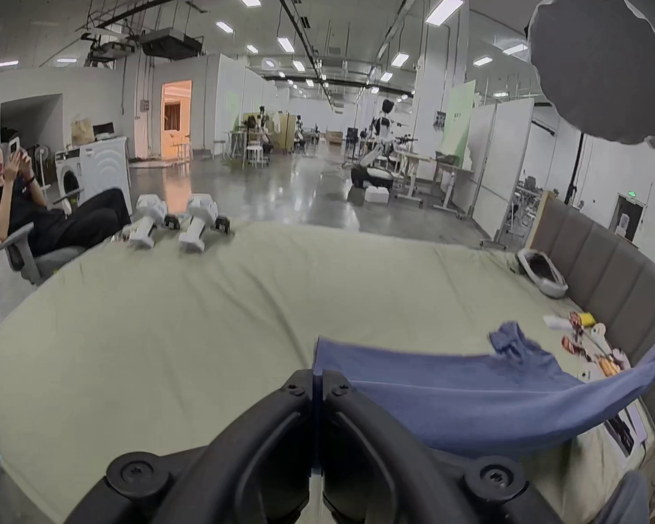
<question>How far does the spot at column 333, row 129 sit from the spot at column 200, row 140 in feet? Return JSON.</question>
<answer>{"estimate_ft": 12.2}</answer>
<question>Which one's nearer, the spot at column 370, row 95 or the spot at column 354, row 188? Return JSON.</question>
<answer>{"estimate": "spot at column 354, row 188"}</answer>
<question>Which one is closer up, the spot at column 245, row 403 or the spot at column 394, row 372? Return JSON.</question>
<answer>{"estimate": "spot at column 245, row 403"}</answer>
